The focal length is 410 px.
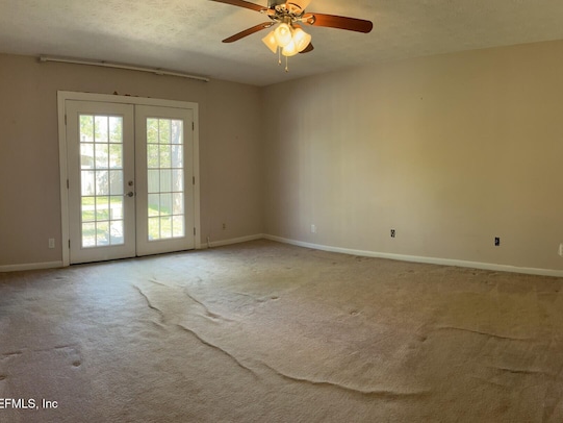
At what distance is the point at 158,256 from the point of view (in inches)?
232

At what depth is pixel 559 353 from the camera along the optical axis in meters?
2.84

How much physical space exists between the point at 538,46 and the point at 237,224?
4.84 meters

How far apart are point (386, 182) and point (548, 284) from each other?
225 cm

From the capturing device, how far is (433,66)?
5225 millimetres

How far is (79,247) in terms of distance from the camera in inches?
214

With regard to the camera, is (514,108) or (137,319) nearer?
(137,319)

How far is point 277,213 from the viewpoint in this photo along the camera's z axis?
7133 mm

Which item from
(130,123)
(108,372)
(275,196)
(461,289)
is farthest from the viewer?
(275,196)

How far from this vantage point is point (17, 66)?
498 cm

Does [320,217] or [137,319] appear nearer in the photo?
[137,319]

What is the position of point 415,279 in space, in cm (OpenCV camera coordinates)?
(153, 78, 469)

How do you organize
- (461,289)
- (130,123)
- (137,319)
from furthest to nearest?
(130,123) → (461,289) → (137,319)

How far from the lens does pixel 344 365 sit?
2694mm

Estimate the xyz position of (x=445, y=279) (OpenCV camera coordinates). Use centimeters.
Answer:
(186, 77, 467)

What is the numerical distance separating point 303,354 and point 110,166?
13.1ft

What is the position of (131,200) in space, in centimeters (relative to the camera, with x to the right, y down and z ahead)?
(-209, -15, 574)

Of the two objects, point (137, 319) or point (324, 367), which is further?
point (137, 319)

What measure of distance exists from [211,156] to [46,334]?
396cm

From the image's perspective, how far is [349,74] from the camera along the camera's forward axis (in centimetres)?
592

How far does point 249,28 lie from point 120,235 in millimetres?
3412

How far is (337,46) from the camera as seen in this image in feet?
15.7

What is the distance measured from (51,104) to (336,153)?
153 inches
